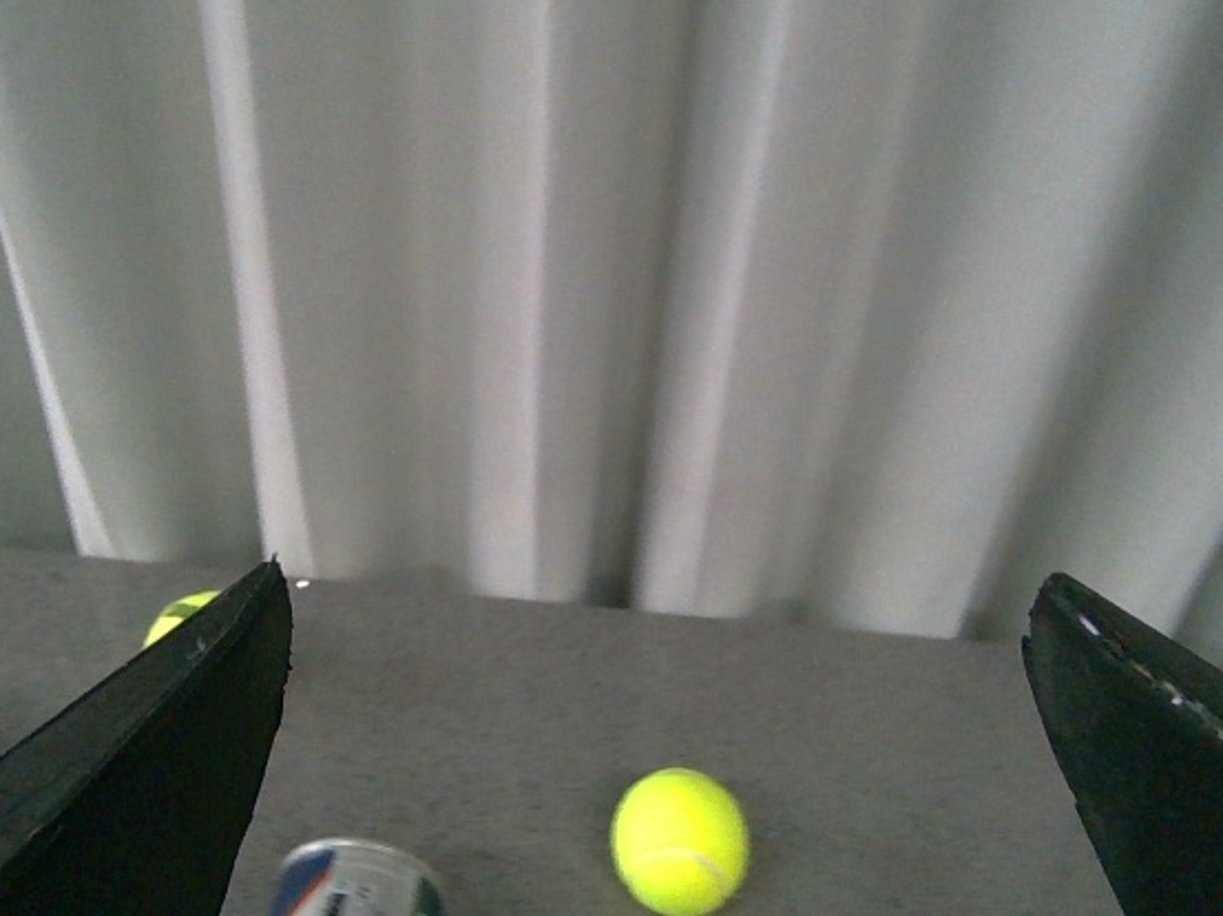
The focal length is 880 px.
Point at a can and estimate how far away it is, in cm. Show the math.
Pixel: (335, 877)
Edge pixels: (281, 877), (436, 877)
Apparent span = 436 - 281 = 155 px
True span ≈ 6.8 cm
Depth = focal length · true span / apparent span = 880 · 6.8 / 155 = 38.6 cm
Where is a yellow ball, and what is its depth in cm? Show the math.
Pixel: (677, 826)
Edge pixels: (611, 841), (748, 841)
Apparent span = 748 - 611 = 137 px
True span ≈ 6.7 cm
Depth = focal length · true span / apparent span = 880 · 6.7 / 137 = 43.0 cm
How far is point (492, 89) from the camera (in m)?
0.500
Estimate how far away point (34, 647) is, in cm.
57.4
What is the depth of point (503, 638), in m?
0.617
